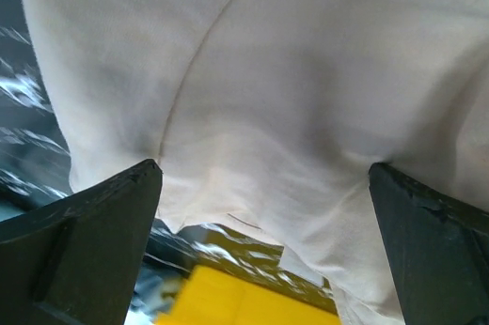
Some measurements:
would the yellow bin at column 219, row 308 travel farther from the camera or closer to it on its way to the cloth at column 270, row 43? Closer.
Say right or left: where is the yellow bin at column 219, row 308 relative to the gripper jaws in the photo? Left.
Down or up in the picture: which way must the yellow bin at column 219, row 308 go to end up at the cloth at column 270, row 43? Up.
